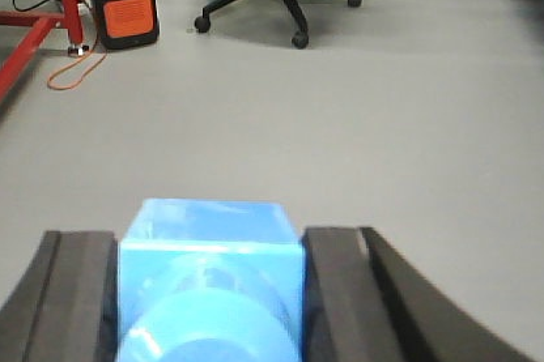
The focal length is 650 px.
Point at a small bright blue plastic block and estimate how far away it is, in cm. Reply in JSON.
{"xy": [207, 332], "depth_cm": 8.8}
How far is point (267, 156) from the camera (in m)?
1.835
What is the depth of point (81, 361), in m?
0.081
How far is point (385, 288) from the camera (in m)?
0.094
